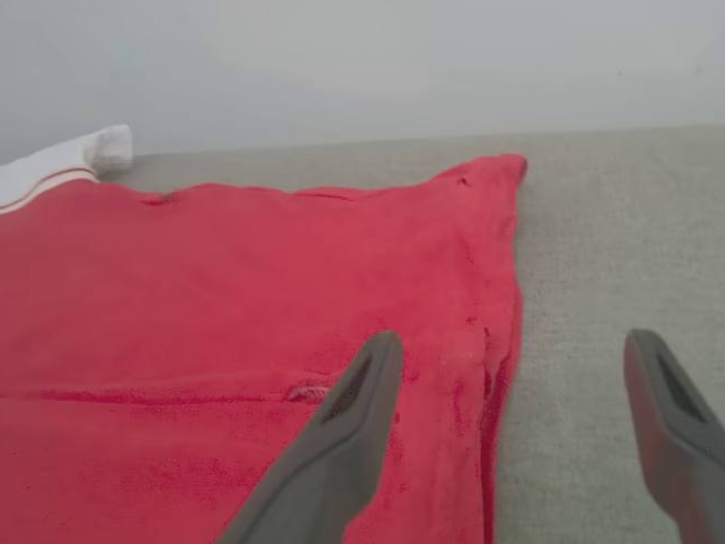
Camera-to-point (705,162) range, in inches? Roughly is fine. 10 in
Checking: how far is point (586,18) from my camera right now, in inches? Roughly is fine. 16 in
From the camera's point of view, is point (532,69) or point (423,507) farther away? point (532,69)
What's the depth to point (675,389), in inches? Roughly is fine. 3 in
Pick the farther one: point (168,238) or point (379,119). point (379,119)
